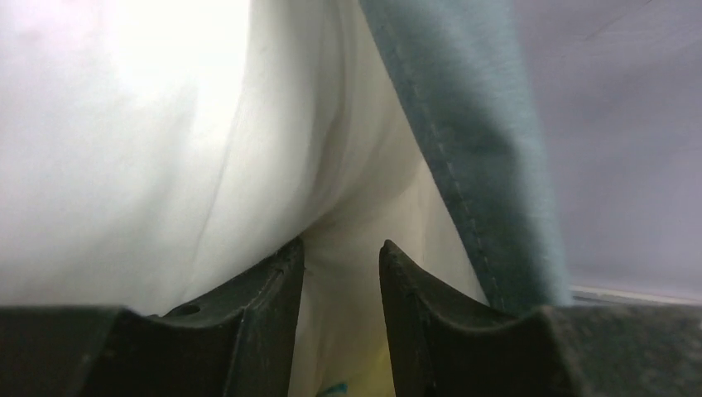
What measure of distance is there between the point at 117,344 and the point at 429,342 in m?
0.047

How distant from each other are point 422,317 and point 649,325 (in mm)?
41

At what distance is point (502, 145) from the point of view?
99 millimetres

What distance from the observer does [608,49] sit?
38.6 centimetres

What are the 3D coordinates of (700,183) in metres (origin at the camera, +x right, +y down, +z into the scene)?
(0.426, -0.023, 0.423)

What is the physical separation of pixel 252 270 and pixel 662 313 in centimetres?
9.2

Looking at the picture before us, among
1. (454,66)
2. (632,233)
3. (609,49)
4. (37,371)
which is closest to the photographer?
(37,371)

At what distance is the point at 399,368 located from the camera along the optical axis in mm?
94

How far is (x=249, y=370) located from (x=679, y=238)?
24.58 inches

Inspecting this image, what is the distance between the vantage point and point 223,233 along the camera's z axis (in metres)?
0.114

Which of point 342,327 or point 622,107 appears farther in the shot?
point 622,107

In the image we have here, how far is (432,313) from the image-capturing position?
2.84 inches

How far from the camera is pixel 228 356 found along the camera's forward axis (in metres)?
0.057

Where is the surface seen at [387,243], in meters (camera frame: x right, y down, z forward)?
(0.016, 0.016, 0.135)

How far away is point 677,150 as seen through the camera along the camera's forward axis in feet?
1.356

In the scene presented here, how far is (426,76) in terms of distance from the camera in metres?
0.102

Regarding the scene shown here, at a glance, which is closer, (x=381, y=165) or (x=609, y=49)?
(x=381, y=165)

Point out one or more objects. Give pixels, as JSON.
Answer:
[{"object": "white pillow", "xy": [125, 149]}]
